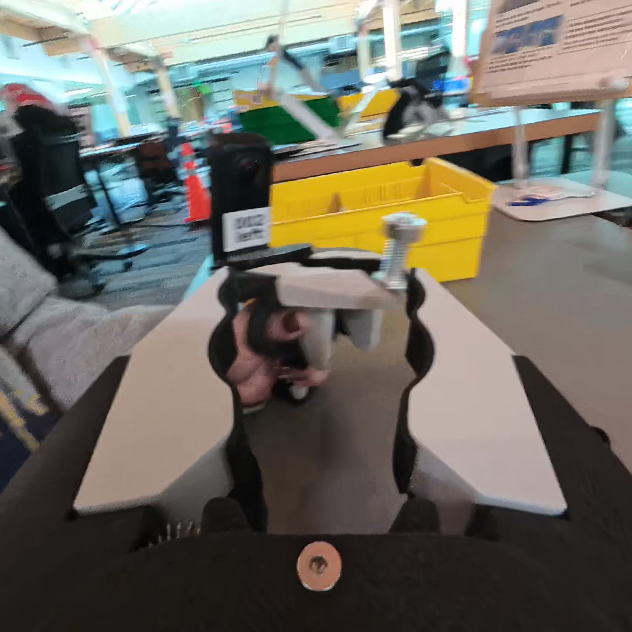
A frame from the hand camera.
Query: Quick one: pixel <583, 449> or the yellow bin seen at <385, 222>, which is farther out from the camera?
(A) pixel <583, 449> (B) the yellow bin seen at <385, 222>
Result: (B) the yellow bin seen at <385, 222>
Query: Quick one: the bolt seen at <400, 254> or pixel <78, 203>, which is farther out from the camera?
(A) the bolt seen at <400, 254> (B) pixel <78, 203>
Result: (B) pixel <78, 203>
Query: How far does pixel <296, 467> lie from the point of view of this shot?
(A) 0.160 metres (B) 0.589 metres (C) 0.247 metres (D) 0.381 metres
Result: (C) 0.247 metres
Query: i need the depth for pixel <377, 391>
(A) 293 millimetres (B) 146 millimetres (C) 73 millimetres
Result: (A) 293 millimetres
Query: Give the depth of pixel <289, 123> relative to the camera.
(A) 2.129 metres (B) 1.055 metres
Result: (B) 1.055 metres
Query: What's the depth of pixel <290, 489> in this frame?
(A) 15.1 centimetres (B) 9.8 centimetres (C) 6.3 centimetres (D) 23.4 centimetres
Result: (D) 23.4 centimetres
